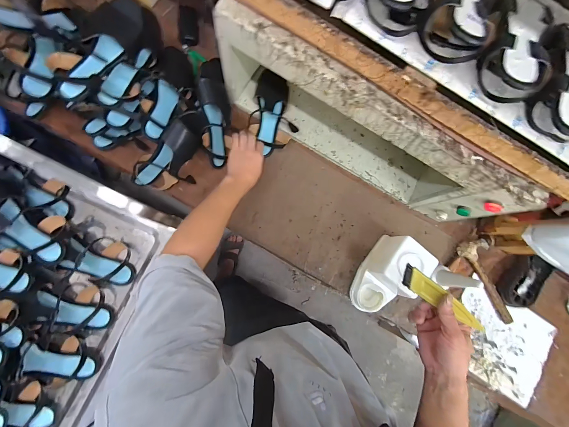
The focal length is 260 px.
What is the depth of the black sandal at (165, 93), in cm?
62.6
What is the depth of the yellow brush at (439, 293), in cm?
40.0
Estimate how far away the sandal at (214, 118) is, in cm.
62.8
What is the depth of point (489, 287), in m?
0.703
